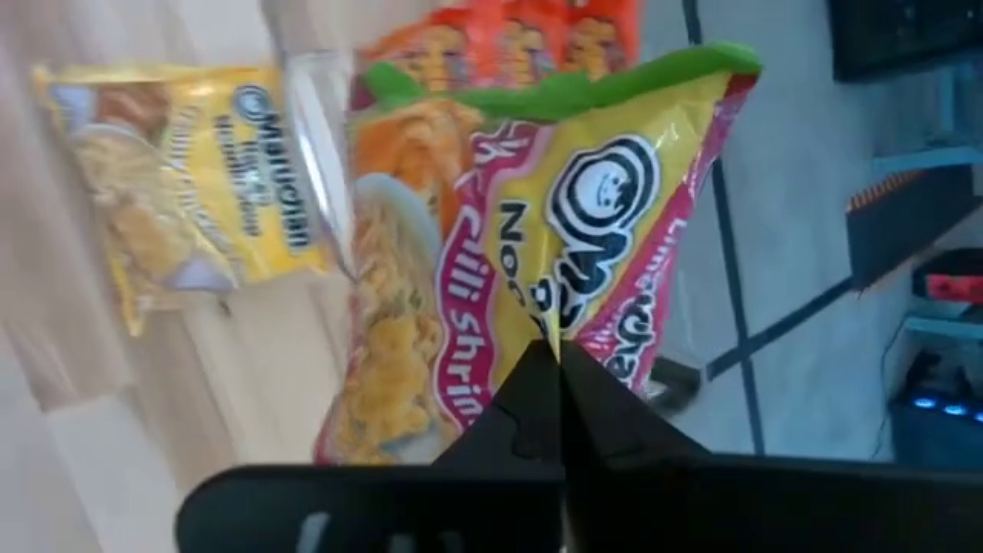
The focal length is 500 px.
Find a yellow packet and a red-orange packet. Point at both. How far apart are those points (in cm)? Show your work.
Yellow packet: at (175, 132), depth ≈ 25.9 cm
Red-orange packet: at (602, 40), depth ≈ 34.1 cm
Gap in the image plane ≈ 25.9 cm
Depth gap = 34.1 - 25.9 = 8.2 cm
Straight-line distance = √(gap in the image plane² + depth gap²) = √(25.9² + 8.2²) = 27.2 cm
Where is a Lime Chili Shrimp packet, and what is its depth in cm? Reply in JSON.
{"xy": [527, 186], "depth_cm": 10.9}
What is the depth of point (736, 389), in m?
1.94
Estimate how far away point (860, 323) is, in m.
2.41
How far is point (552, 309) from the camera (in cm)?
10.2
